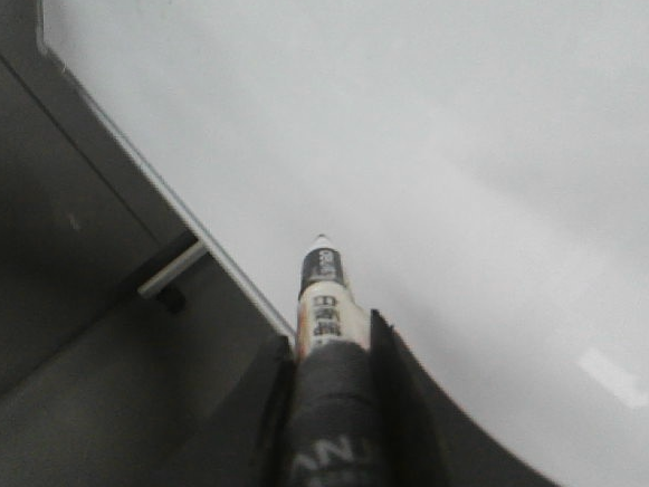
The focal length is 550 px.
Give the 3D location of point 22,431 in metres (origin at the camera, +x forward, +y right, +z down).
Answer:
(1.252, -0.672, 0.419)

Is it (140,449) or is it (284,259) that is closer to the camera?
(284,259)

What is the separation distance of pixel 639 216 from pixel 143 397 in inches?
47.20

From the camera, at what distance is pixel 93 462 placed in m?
1.19

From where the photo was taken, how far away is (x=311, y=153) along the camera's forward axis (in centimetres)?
38.4

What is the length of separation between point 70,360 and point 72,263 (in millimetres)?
336

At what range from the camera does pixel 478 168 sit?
28.5 cm

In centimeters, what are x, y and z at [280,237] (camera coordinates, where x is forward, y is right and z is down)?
(44.6, -3.5, -0.5)

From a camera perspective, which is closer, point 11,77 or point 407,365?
point 407,365

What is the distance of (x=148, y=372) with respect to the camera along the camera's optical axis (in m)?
1.27

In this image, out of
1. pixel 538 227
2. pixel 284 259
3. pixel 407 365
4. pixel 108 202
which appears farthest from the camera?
pixel 108 202

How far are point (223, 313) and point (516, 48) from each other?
114.0 cm

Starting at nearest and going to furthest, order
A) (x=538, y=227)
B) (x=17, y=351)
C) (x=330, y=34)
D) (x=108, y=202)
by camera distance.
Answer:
(x=538, y=227) → (x=330, y=34) → (x=108, y=202) → (x=17, y=351)

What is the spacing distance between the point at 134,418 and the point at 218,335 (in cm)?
24.6

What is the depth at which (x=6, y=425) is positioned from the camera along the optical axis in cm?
125.0

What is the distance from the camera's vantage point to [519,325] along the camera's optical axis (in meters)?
0.29

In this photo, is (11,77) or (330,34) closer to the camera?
(330,34)

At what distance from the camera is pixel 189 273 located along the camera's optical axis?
1379 millimetres

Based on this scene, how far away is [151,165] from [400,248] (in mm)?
342

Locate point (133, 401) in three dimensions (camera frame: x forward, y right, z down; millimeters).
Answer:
(1244, -424, 351)

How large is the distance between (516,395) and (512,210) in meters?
0.11

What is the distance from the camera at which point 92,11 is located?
0.55 m

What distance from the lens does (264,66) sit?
39.2cm
